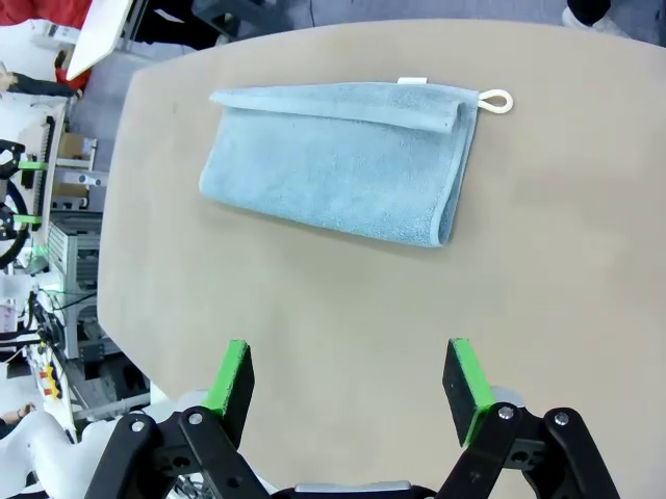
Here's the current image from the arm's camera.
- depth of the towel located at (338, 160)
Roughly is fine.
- 39 centimetres
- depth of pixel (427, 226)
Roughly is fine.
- 31 centimetres
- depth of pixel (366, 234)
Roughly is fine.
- 36 centimetres
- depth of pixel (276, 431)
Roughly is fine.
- 44 centimetres
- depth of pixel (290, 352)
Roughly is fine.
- 43 centimetres
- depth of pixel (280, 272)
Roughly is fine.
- 43 centimetres
